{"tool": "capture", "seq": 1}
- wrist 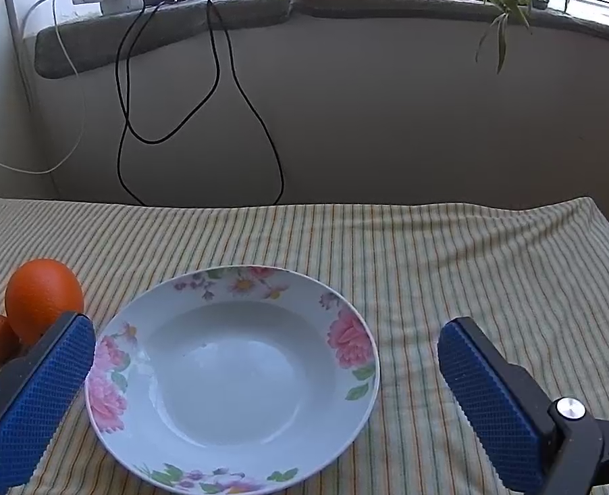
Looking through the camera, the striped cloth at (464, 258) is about 35.3 centimetres away.
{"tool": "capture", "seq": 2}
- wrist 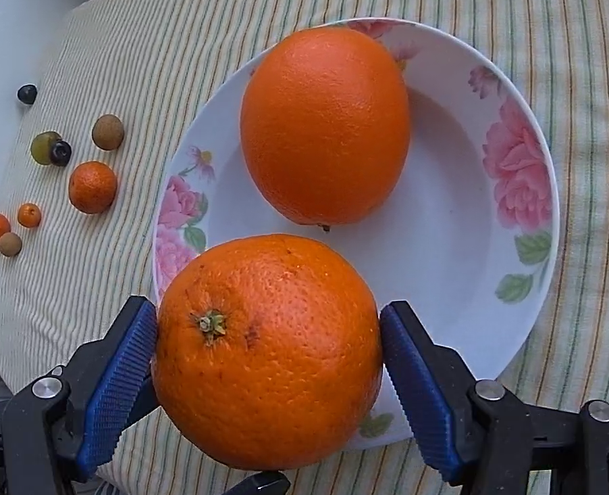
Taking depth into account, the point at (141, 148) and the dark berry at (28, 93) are 27.3 centimetres apart.
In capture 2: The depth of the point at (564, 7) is 14.4 centimetres.
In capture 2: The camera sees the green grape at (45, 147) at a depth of 33.1 centimetres.
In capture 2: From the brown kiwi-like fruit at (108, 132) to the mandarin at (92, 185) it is 4.6 centimetres.
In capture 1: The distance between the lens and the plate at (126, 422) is 21.4 centimetres.
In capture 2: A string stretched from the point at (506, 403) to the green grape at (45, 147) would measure 40.4 centimetres.
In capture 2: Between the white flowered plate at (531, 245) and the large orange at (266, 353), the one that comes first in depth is the large orange.
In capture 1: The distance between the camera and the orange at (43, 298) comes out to 25.5 centimetres.
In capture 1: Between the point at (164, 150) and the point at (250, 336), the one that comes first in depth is the point at (250, 336).
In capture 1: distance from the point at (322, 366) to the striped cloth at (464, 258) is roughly 17.1 centimetres
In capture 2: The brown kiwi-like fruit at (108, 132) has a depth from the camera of 28.0 centimetres.
